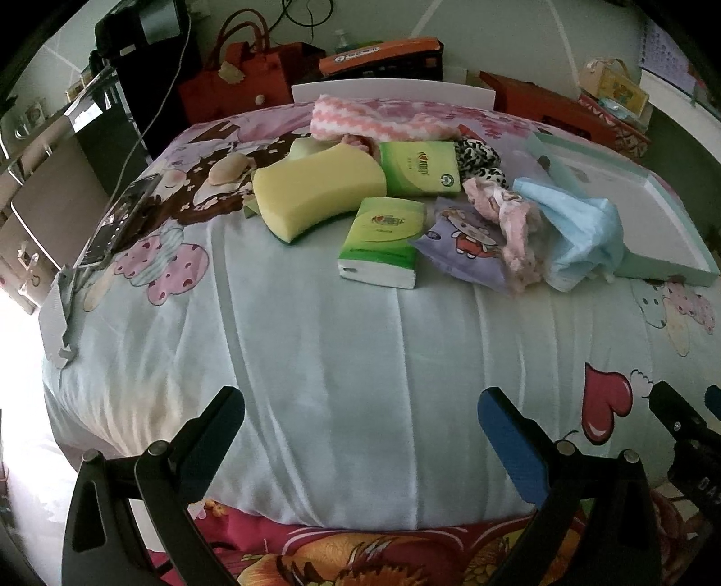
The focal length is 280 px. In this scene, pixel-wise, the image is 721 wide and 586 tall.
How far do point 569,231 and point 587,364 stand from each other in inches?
3.31

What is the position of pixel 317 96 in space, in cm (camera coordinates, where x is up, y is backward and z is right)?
(42.4, -42.5, -8.2)

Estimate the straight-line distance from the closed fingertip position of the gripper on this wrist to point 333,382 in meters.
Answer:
0.017

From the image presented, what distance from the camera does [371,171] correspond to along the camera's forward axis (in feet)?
0.626

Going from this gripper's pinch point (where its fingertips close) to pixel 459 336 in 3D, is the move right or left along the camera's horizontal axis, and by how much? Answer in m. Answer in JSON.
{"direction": "right", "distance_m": 0.056}

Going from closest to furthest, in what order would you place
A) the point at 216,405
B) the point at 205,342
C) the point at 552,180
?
the point at 216,405 → the point at 205,342 → the point at 552,180

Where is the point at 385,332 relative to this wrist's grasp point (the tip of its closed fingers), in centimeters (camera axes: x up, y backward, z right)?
(2.2, -2.3, 1.4)

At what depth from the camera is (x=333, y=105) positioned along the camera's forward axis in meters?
0.209

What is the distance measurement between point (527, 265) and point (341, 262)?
0.366ft

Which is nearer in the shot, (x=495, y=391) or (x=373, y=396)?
(x=495, y=391)

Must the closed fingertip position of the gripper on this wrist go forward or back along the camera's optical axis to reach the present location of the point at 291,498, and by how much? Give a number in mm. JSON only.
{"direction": "back", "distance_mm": 20}

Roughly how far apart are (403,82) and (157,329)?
543 mm

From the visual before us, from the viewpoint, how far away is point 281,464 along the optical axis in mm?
119

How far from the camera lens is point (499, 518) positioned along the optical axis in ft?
0.310

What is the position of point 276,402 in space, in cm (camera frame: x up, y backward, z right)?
(-4.9, -13.6, -4.4)

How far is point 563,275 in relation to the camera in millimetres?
142

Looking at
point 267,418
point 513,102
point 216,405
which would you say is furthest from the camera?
point 513,102

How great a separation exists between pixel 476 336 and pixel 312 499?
123 mm

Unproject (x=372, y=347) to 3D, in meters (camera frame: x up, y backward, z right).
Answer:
(-0.020, -0.149, 0.007)

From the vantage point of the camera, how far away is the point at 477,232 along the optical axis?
0.147 metres

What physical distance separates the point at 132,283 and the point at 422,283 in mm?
252

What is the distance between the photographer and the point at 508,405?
3.45 inches

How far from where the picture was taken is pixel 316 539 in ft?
0.320

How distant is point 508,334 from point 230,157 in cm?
32.9

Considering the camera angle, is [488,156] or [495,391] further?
[488,156]

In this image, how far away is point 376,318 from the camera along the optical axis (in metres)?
0.158

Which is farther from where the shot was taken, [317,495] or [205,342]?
[205,342]
